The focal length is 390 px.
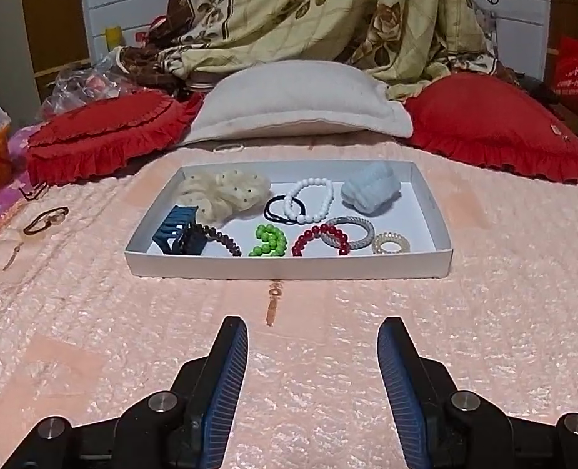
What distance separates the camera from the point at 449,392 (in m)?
0.08

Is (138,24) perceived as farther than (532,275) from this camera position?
Yes

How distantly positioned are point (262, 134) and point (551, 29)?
120.2 centimetres

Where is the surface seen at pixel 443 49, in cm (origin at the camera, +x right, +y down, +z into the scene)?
(48.4, -58.8, 105.0)

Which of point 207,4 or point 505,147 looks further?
point 207,4

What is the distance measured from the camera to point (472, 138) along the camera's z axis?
580 millimetres

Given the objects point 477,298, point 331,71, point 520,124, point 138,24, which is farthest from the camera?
point 138,24

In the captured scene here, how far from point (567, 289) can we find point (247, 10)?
1.13 meters

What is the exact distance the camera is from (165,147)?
2.082 feet

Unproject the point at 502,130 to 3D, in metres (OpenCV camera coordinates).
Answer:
(0.353, -0.173, 0.554)

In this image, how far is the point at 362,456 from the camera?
22.3 centimetres

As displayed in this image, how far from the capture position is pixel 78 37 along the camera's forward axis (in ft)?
4.08

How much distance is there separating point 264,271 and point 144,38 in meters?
1.24

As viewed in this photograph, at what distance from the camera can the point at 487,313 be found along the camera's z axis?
12.46 inches

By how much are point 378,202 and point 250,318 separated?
21.2 centimetres

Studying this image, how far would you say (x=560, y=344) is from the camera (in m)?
0.27

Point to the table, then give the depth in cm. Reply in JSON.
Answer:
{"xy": [490, 350], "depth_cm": 28.2}

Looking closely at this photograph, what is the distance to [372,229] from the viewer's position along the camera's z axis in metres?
0.43
